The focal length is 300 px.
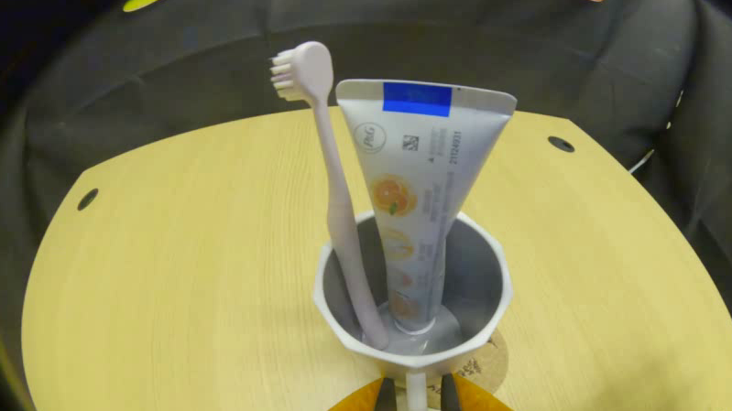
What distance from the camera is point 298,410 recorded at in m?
0.169

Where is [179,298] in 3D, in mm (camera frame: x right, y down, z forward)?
(-199, 93, 245)

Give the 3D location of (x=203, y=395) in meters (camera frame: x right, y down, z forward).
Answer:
(-0.152, 0.167, 0.172)

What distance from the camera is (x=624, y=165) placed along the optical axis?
0.639m

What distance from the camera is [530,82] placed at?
0.514m

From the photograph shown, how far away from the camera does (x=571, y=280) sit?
253 millimetres

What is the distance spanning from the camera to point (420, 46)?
482 mm

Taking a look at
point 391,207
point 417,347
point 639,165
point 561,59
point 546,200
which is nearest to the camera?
point 391,207

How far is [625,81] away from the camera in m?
0.439

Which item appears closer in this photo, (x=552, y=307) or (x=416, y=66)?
(x=552, y=307)

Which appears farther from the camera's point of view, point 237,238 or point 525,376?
point 237,238

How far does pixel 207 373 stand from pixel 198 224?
0.656 ft

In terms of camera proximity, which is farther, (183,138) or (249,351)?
(183,138)

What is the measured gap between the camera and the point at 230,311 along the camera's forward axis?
238 millimetres

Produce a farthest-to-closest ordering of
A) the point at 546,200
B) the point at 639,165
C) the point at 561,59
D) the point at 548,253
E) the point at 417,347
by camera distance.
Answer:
the point at 639,165
the point at 561,59
the point at 546,200
the point at 548,253
the point at 417,347

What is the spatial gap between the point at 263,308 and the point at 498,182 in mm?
339

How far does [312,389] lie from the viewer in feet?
0.602

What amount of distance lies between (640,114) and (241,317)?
3.142 ft

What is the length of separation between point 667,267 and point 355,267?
1.546ft

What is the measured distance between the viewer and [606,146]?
60.7 centimetres

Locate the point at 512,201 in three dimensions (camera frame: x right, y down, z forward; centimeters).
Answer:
(18.7, -1.2, 34.6)

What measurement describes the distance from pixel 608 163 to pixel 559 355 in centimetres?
50.5

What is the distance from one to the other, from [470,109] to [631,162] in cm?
95.0
